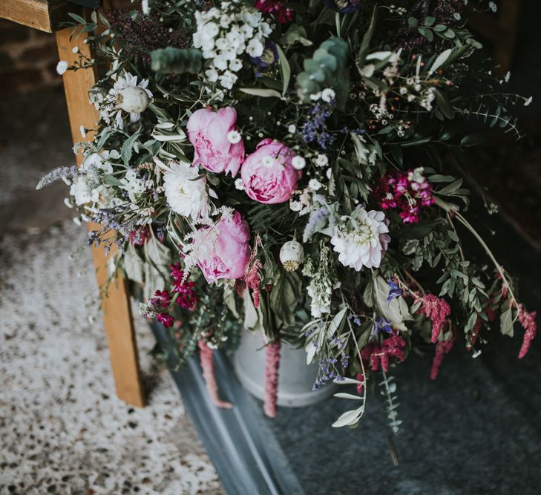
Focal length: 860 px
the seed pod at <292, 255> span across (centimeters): 3.0
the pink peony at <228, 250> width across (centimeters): 9.1
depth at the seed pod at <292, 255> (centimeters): 105.2
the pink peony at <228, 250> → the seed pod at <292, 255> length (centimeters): 7.8
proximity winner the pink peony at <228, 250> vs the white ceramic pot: pink peony
